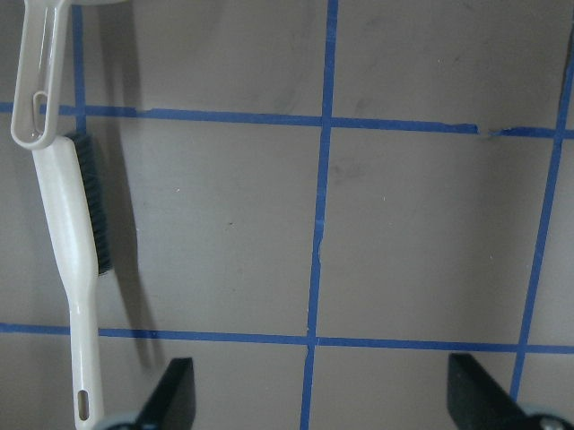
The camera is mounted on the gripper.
Find the depth of the spot at (410,150). In mm, please.
422 mm

Can you tell me which is farther away, the spot at (491,288) or the spot at (98,361)?
The spot at (491,288)

Is the spot at (169,276) in excess of 300 mm from the lens?
Yes

I'd like to know the distance between the spot at (98,361) and the spot at (355,266). In mm, please.
271 mm

Could you check if the spot at (373,265) is closer to the camera than 1000 mm?
Yes

In this picture, how far from the camera is the spot at (355,266), in mm?
445 mm

